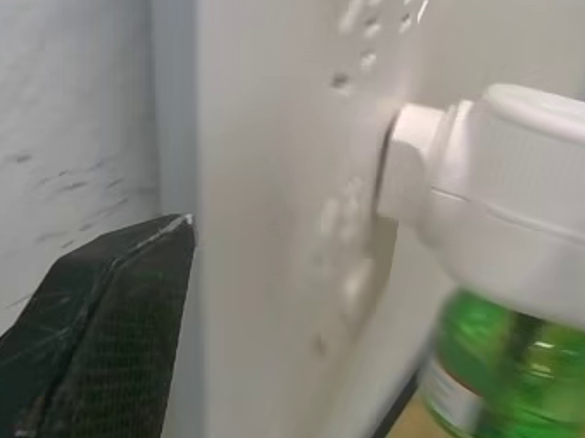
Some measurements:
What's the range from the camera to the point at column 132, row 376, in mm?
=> Looks like 80 mm.
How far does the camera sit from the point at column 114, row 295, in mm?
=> 78 mm from the camera.
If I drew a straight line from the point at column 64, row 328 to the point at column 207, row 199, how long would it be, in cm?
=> Estimated: 6 cm.
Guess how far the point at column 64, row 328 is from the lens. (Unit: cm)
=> Approximately 7 cm.
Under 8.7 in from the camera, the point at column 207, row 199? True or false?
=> True
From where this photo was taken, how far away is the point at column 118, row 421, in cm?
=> 8 cm.
